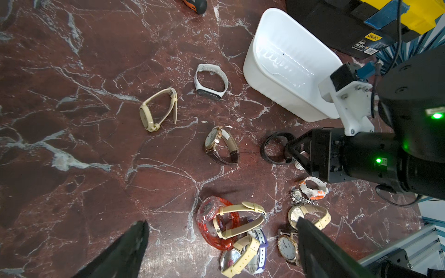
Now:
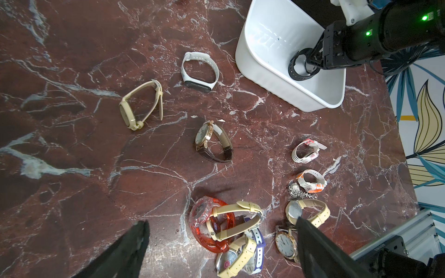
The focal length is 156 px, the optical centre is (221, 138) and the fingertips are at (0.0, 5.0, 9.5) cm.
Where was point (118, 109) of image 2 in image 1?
[137, 112]
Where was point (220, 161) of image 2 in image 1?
[227, 163]
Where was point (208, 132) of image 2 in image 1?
[217, 136]
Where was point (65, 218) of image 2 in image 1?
[86, 208]
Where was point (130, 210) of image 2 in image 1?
[143, 205]
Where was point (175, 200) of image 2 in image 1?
[184, 198]
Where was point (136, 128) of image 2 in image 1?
[153, 130]
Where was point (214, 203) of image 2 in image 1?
[220, 203]
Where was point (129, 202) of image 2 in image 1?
[143, 197]
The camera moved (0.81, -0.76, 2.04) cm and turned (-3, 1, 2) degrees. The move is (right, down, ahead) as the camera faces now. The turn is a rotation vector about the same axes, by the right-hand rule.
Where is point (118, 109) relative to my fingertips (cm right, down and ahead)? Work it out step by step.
Same point in image 1: (137, 112)
Lens distortion: small
Without the rotation = (137, 112) rotated by (3, -1, -2) degrees = (132, 106)
Parallax in x = 132 - 118 = 14 px
Pixels from centre = 132 - 221 = -89 px
Depth = (focal length * move right - pixels from centre * move ahead) / parallax = (156 * 0.81 - (-89) * 2.04) / 14 = (126.36 - (-181.56)) / 14 = 307.92 / 14 = 22.0 cm
Right of the camera ~ -14.7 cm
Down from the camera ~ -3.8 cm
From the fingertips = (right, down, depth) - fingertips = (-14.7, -3.8, 22.0) - (0.0, 5.0, 9.5) = (-14.7, -8.8, 12.5) cm
Would the fingertips close on that exact spot? no
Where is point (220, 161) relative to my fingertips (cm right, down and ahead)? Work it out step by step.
Same point in image 1: (227, 163)
Lens distortion: small
Without the rotation = (227, 163) rotated by (3, -1, -2) degrees = (225, 154)
Parallax in y = 154 - 161 = -7 px, too small to triangulate
Estimated depth ~ 24.2 cm
Right of the camera ~ -0.3 cm
Down from the camera ~ 3.3 cm
From the fingertips = (right, down, depth) - fingertips = (-0.3, 3.3, 24.2) - (0.0, 5.0, 9.5) = (-0.3, -1.7, 14.7) cm
Would the fingertips close on that exact spot? no
